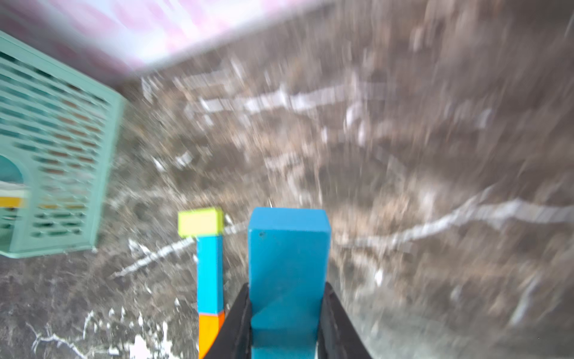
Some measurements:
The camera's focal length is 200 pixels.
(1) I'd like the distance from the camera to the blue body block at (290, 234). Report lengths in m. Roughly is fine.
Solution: Around 0.07 m
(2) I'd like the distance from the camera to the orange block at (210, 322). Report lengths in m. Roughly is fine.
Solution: Around 0.25 m
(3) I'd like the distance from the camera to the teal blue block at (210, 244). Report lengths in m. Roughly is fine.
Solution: Around 0.27 m
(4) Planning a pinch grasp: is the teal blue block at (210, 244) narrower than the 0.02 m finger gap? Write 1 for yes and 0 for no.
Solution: 0
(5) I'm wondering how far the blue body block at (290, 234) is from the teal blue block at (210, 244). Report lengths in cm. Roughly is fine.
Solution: Around 23 cm
